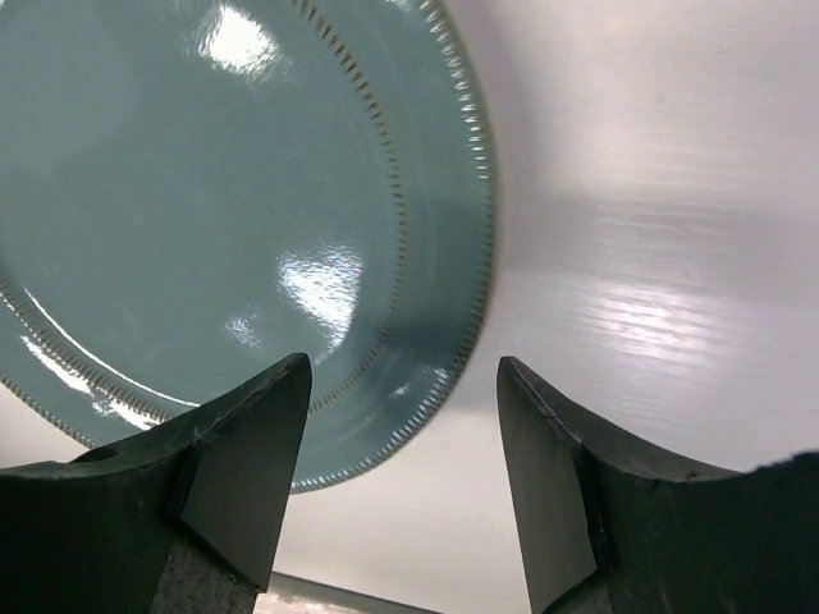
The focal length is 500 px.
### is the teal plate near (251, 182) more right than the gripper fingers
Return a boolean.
False

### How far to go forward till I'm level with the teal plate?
About 5.9 centimetres.

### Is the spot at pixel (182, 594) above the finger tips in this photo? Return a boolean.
False.

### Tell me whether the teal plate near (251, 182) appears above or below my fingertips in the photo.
Above.

